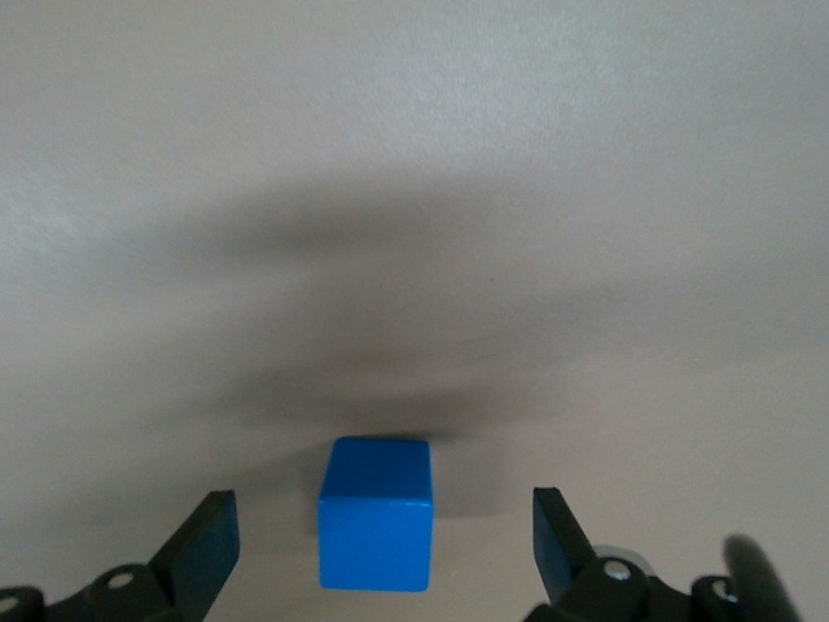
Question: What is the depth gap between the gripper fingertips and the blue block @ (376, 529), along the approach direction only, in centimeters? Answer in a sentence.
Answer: The along-axis distance from the fingertips to the blue block @ (376, 529) works out to 4.9 centimeters.

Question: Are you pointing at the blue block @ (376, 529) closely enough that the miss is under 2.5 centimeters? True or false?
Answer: false

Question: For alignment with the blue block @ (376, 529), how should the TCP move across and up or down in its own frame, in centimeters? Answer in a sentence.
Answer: The alignment correction needed for the blue block @ (376, 529) in the tool frame is 0.7 centimeters to the left and 4.0 centimeters down.

